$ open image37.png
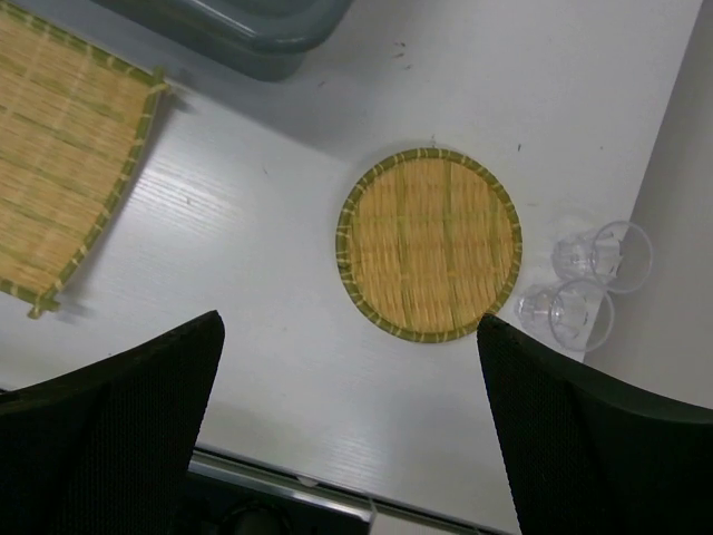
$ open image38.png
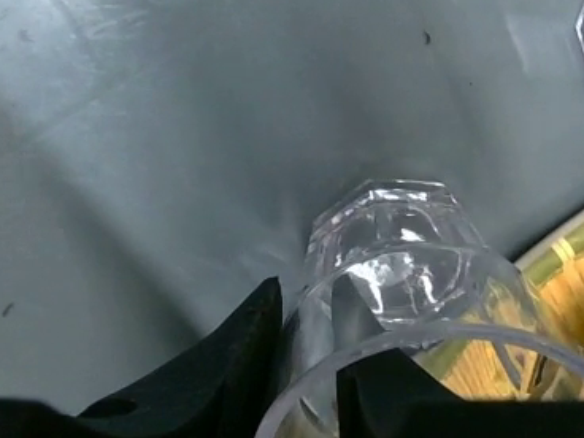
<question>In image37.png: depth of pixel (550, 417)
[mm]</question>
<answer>91</answer>
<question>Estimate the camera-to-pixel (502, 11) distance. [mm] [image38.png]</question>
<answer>148</answer>
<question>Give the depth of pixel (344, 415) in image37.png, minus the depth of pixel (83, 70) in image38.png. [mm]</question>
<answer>267</answer>
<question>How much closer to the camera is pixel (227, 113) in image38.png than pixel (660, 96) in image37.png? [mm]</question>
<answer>320</answer>
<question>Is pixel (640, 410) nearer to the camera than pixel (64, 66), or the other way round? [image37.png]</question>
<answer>pixel (640, 410)</answer>
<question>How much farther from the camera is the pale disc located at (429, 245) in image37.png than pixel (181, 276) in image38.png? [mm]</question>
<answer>247</answer>
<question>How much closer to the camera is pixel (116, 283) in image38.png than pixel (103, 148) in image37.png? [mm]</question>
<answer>203</answer>
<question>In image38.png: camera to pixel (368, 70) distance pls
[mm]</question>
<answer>149</answer>
